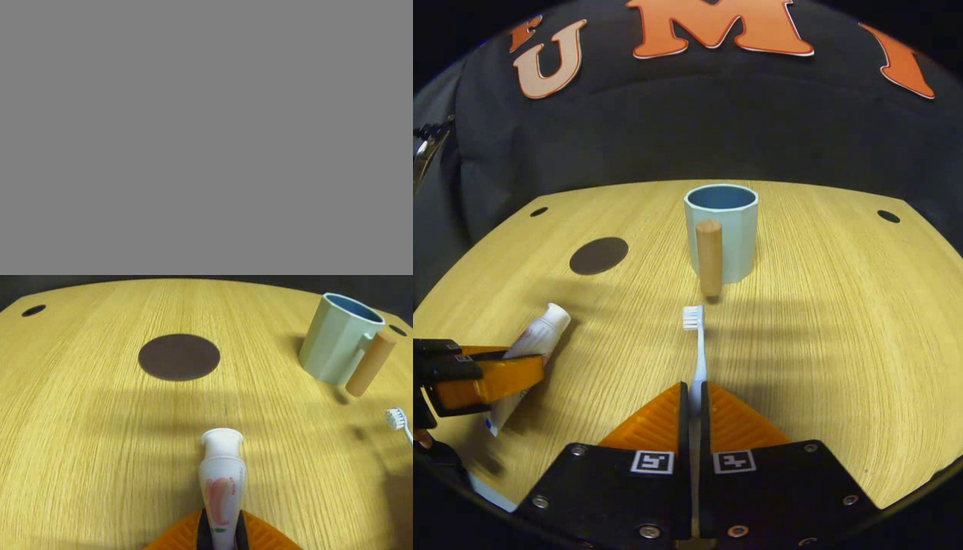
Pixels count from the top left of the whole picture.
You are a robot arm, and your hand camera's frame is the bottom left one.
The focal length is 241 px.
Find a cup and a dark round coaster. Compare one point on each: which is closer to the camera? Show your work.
Cup: pixel (337, 338), depth ~ 21.7 cm
Dark round coaster: pixel (178, 357), depth ~ 27.3 cm
Comparison: 21.7 < 27.3
Closer to the camera: cup
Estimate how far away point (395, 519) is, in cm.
15.8
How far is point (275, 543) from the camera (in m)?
0.102
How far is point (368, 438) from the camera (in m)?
0.221
